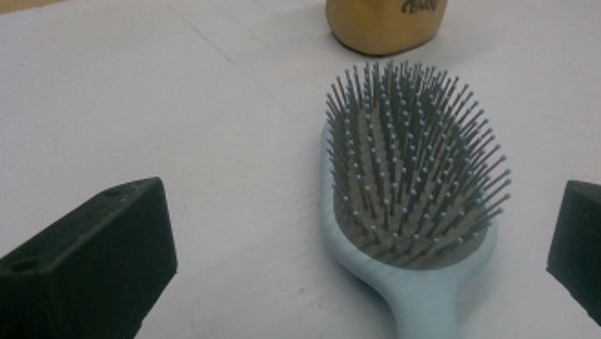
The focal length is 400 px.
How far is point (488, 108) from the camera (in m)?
0.236
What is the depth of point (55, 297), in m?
0.056
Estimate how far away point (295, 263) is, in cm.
16.3
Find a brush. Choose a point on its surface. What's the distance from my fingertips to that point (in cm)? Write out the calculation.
Where the fingertips would meet: pixel (360, 202), depth ≈ 10.8 cm
Brush: pixel (423, 250), depth ≈ 13.9 cm
Forward = object depth - fingertip depth = 13.9 - 10.8 = 3.1 cm
Right of the fingertips ≈ 2.3 cm
Down from the fingertips ≈ 1.6 cm
Distance = √(forward² + right² + down²) = √(3.1² + 2.3² + 1.6²) = 4.2 cm
